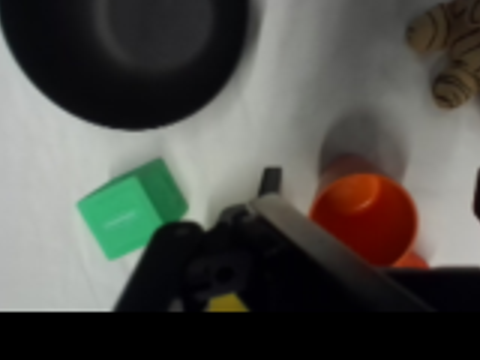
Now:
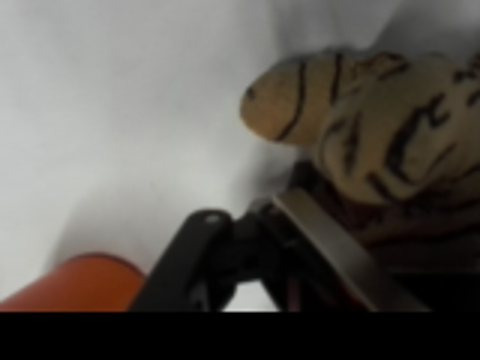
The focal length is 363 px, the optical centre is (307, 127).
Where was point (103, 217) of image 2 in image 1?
[337, 132]
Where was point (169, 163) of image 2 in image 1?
[362, 93]
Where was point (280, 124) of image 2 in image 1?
[423, 45]
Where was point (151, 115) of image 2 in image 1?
[349, 73]
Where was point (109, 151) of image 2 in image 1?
[333, 98]
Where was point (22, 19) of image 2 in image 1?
[279, 50]
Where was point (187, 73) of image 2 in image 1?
[360, 47]
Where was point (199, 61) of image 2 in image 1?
[364, 40]
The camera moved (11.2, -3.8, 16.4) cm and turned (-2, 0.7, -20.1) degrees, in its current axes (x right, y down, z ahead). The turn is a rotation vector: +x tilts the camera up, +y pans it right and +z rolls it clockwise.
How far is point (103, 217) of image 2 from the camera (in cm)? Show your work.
Match in image 1: (337, 132)
Lens distortion: small
Without the rotation = (337, 132) rotated by (2, -0.7, 20.1) degrees = (331, 129)
Shift in x = 331 - 103 = 228 px
Pixels from centre = 331 - 307 = 24 px
Depth = (focal length × move right - pixels from centre × move ahead) / shift = (363 × 11.2 - 24 × 16.4) / 228 = (4065.6 - 393.6) / 228 = 3672 / 228 = 16.1 cm
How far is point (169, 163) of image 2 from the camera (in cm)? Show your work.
Match in image 1: (362, 93)
Lens distortion: small
Without the rotation = (362, 93) rotated by (2, -0.7, 20.1) degrees = (368, 101)
Shift in x = 368 - 169 = 199 px
Pixels from centre = 368 - 307 = 61 px
Depth = (focal length × move right - pixels from centre × move ahead) / shift = (363 × 11.2 - 61 × 16.4) / 199 = (4065.6 - 1000.4) / 199 = 3065.2 / 199 = 15.4 cm
